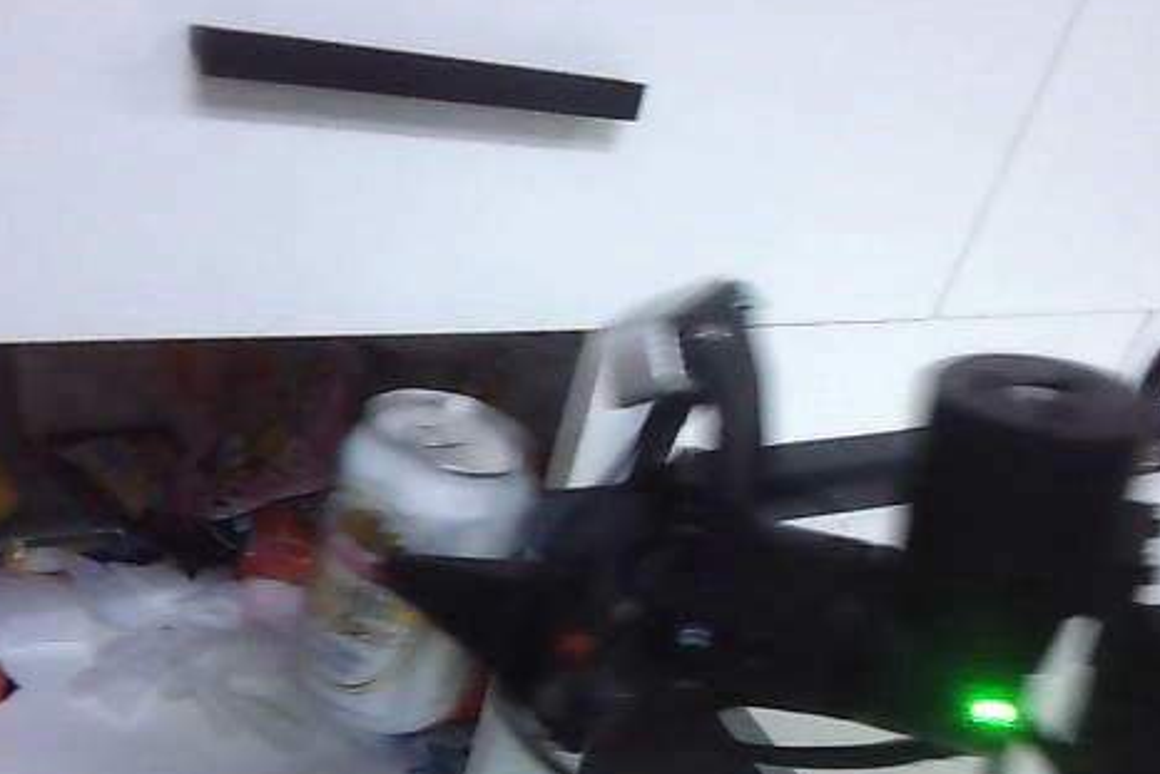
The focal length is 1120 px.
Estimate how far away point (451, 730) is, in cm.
80.6
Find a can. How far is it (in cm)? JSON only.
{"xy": [434, 481], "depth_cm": 37.1}
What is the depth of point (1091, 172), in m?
0.58
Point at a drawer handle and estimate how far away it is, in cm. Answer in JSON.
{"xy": [230, 53], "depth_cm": 33.2}
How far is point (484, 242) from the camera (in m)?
0.43
